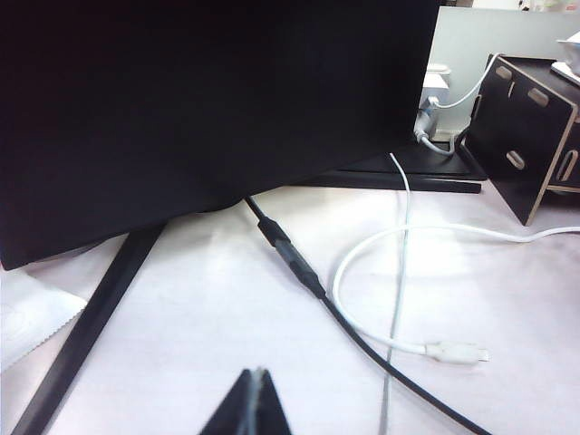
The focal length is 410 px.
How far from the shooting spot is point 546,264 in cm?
35.5

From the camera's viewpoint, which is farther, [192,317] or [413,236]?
[413,236]

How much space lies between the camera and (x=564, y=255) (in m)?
0.366

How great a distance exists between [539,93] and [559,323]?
8.39 inches

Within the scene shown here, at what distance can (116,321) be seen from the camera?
0.918ft

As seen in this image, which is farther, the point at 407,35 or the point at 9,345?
the point at 407,35

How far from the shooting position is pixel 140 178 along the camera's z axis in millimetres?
273

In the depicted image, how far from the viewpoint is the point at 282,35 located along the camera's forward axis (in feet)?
0.915

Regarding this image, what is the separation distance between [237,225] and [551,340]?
26.1cm

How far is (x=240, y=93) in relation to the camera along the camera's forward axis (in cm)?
28.4

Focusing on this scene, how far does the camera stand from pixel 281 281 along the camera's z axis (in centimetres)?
32.0

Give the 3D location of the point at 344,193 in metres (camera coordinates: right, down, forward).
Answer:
(0.050, -0.027, 0.440)

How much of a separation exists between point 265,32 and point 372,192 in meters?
0.223

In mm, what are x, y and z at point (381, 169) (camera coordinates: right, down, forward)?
(96, -56, 474)

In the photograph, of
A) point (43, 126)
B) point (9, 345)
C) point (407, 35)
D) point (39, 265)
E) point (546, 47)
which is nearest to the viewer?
point (43, 126)

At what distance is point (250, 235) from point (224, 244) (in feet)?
0.086

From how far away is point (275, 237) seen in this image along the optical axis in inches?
13.24
